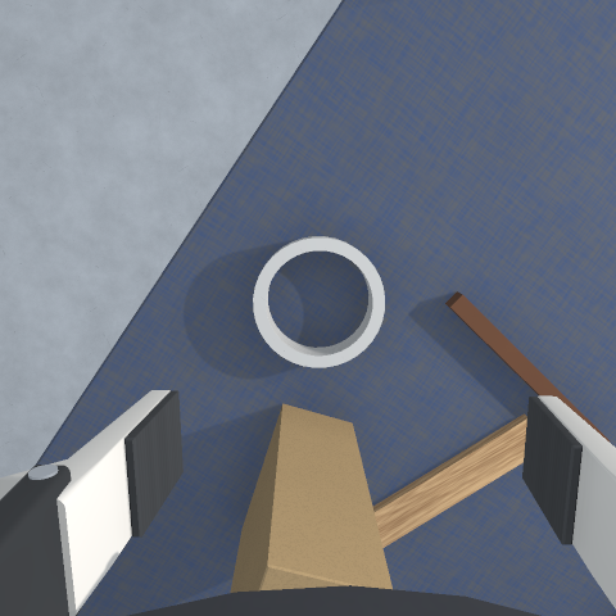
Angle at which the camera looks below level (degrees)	80
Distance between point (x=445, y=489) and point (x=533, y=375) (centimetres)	12
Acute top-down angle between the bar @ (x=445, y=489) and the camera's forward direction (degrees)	62
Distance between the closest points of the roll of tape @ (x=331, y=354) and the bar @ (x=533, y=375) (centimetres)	5
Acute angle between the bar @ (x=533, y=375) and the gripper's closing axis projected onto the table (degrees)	43
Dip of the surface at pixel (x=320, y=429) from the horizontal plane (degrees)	90
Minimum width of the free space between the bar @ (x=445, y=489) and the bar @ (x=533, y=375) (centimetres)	2
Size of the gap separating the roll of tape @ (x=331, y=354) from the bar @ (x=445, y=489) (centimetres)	12
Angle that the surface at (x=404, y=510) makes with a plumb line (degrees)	90
